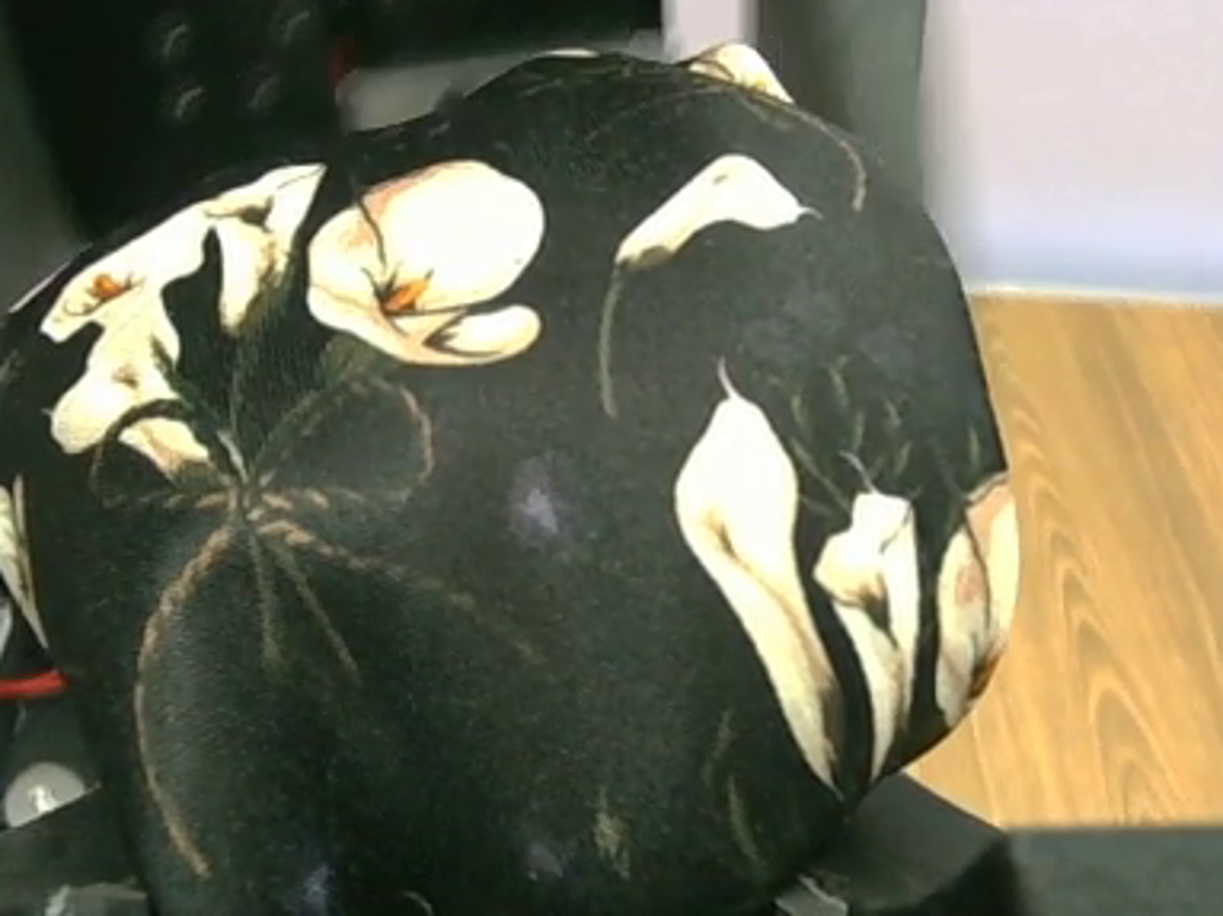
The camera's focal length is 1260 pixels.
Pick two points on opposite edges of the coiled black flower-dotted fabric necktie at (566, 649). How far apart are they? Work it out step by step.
Actual size: about 5.6 cm
Opposite edges: (104, 789), (1012, 515)
Apparent size = sqrt((1012 - 104)^2 + (789 - 515)^2) = 948 px
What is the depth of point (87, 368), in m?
0.07
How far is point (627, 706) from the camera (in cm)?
6.5
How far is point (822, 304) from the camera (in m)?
0.07
